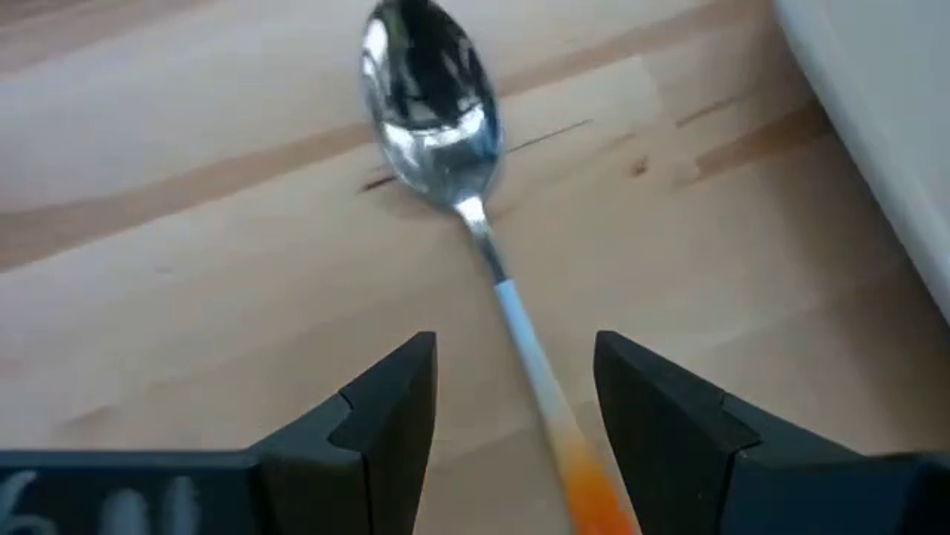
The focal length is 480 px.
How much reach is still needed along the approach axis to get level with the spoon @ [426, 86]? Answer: 0.034 m
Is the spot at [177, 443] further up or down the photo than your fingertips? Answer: Down
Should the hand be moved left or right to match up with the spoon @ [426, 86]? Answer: Left
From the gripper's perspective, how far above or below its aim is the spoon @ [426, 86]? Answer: 0.058 m up
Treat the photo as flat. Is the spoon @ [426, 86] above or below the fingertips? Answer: Above
